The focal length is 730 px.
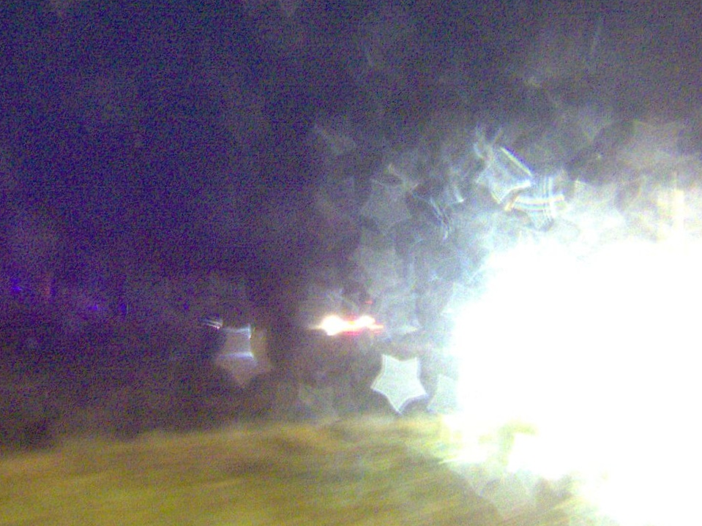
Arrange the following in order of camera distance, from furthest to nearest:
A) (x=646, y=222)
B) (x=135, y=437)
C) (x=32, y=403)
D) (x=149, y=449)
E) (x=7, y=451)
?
(x=32, y=403) > (x=7, y=451) > (x=135, y=437) > (x=149, y=449) > (x=646, y=222)

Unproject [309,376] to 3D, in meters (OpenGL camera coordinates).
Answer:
(-1.93, -5.06, -33.22)

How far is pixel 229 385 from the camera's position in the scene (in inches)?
1336

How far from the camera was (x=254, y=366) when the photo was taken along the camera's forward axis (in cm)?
3692

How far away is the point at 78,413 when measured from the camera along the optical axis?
33443 mm

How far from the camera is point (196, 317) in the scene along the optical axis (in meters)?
75.7

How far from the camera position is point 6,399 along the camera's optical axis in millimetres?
35778

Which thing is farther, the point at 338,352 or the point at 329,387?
the point at 338,352

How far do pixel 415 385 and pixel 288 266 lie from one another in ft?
111

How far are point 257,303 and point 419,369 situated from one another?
3130 cm

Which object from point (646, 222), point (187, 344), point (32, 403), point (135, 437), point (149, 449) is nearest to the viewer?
point (646, 222)

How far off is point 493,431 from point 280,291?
51.1 meters

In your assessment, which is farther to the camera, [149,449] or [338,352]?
[338,352]

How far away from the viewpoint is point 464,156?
7.77ft

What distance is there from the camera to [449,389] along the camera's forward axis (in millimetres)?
24004

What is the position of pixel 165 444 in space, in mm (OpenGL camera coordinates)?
(-7103, -6684, -27093)

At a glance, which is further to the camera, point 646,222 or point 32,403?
point 32,403

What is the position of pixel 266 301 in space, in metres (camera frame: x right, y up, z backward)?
(-6.88, -3.01, -58.72)

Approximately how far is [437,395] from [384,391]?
417 centimetres

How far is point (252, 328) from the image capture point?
5814cm

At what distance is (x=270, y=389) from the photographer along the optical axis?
32.4 metres

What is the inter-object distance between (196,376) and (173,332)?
39042 millimetres

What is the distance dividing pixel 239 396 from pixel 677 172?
2376cm
